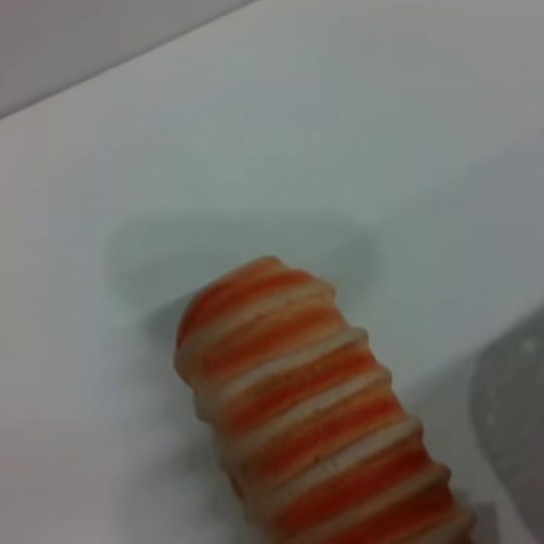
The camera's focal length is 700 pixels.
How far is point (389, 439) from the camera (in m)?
0.215
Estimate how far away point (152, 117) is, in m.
0.310
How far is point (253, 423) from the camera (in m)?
0.217
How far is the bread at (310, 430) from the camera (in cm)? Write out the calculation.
True size ≈ 6.1 cm
Endpoints: (231, 478), (391, 382)
Size in pixels = √((391 - 231)² + (478 - 382)²) = 187 px
Depth = focal length × true size / size in pixels = 700 × 6.1 / 187 = 22.8 cm
